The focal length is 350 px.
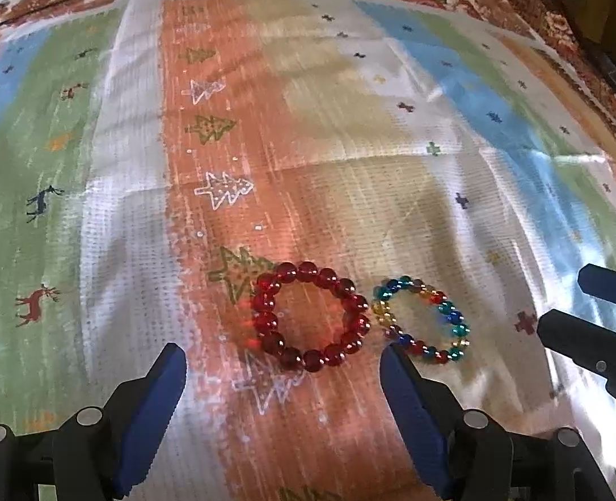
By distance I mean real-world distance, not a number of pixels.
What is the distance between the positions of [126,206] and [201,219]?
0.186 feet

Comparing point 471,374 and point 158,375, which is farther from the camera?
point 471,374

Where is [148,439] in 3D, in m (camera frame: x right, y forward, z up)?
(-0.041, 0.075, -0.050)

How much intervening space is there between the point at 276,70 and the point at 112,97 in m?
0.168

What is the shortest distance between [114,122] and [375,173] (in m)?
0.230

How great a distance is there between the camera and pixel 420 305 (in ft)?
0.725

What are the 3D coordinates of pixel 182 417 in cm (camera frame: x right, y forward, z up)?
(-6.4, 15.8, -8.7)

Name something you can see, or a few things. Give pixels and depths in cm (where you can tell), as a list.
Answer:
- red bead bracelet (311, 315)
- multicoloured bead bracelet (422, 318)
- striped bedspread (140, 206): 22.2 cm

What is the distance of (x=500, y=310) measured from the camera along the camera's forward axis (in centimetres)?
22.6

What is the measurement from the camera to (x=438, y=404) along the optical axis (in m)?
0.080

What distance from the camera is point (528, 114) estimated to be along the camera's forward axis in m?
0.397

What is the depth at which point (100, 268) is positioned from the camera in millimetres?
191

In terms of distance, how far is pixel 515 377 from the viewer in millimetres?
200

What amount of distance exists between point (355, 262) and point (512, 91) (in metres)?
0.431

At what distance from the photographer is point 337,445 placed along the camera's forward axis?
0.167m

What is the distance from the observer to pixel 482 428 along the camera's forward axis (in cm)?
6.9

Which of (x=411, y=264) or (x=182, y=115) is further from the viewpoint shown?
(x=182, y=115)
